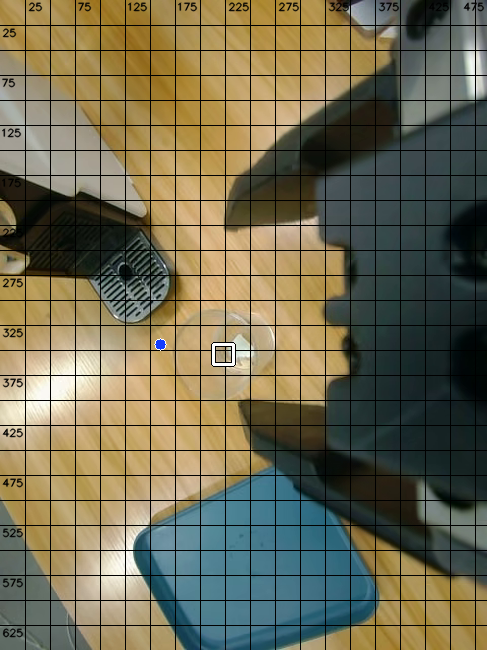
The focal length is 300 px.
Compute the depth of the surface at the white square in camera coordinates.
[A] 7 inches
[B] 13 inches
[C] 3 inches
B

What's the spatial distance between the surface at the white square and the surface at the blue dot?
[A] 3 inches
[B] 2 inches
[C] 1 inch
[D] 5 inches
A

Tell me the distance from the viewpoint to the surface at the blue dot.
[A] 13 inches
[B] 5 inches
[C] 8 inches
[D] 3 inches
A

